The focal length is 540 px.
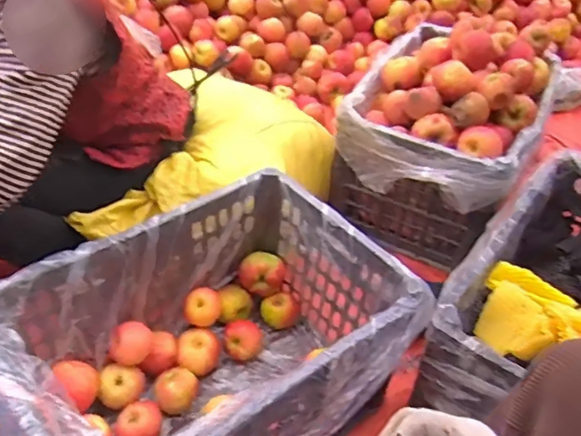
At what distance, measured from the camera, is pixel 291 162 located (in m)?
1.080

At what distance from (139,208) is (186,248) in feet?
0.426

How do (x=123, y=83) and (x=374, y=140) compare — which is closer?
(x=123, y=83)

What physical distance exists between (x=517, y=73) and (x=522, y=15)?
97.9 cm

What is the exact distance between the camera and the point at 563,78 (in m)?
1.604

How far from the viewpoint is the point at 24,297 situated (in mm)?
710

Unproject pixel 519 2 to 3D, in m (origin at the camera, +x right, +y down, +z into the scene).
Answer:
(0.766, -0.718, 1.801)

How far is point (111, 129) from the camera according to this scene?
893 mm

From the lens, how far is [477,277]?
29.45 inches

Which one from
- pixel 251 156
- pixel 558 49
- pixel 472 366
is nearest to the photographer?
pixel 472 366

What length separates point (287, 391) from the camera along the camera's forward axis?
0.618m

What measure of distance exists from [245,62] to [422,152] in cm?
77.6

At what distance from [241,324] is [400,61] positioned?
2.046 feet

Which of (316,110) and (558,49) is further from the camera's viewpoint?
(558,49)

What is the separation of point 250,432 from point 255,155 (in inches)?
23.09

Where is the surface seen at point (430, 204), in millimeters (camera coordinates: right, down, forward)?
(277, -27, 1067)

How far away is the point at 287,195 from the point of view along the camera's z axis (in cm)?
88.9

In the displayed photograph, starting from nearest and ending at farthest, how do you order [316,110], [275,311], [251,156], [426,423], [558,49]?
[426,423], [275,311], [251,156], [316,110], [558,49]

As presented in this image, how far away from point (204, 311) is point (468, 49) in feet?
2.424

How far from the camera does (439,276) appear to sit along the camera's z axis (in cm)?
115.3

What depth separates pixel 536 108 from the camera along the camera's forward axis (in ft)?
3.329

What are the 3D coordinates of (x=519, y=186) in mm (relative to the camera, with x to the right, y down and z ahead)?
(391, -53, 921)

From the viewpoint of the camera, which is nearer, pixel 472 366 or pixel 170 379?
pixel 472 366
